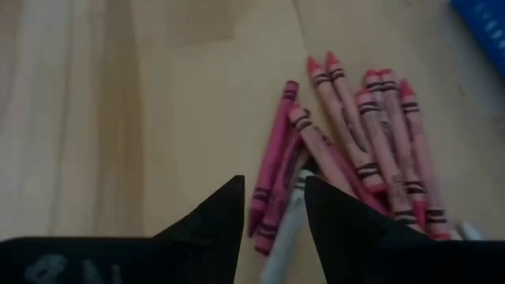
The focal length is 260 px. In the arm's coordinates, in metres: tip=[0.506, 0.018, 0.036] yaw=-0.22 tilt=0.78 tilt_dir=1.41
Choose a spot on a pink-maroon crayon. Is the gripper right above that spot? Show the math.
Pink-maroon crayon: at (278, 139)
Spot straight below the gripper: (276, 201)
Error right in the picture ≈ 0.002 m
Error up in the picture ≈ 0.034 m
Picture right, in the arm's axes = (cos(yaw), sin(yaw)) = (cos(-0.22), sin(-0.22)) = (0.976, -0.218)
Picture up, in the arm's axes = (-sin(yaw), cos(yaw)) = (0.218, 0.976)
Move = error right * picture right + error up * picture up = 0.002 * (0.976, -0.218) + 0.034 * (0.218, 0.976) = (0.009, 0.033) m
Target = tip + move = (0.506, 0.018) + (0.009, 0.033) = (0.515, 0.051) m
Distance to move = sqrt(0.009^2 + 0.033^2) = 0.034 m
Lined up (within 0.02 m)? 0.034 >= 0.02, so no
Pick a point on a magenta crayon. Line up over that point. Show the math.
Magenta crayon: at (269, 225)
Spot straight below the gripper: (276, 201)
Error right in the picture ≈ -0.005 m
Error up in the picture ≈ -0.011 m
Picture right, in the arm's axes = (cos(yaw), sin(yaw)) = (cos(-0.22), sin(-0.22)) = (0.976, -0.218)
Picture up, in the arm's axes = (-sin(yaw), cos(yaw)) = (0.218, 0.976)
Move = error right * picture right + error up * picture up = -0.005 * (0.976, -0.218) + (-0.011) * (0.218, 0.976) = (-0.007, -0.010) m
Target = tip + move = (0.506, 0.018) + (-0.007, -0.010) = (0.499, 0.008) m
Distance to move = sqrt((-0.007)^2 + (-0.010)^2) = 0.012 m
Lined up already (within 0.02 m)? 0.012 < 0.02, so yes
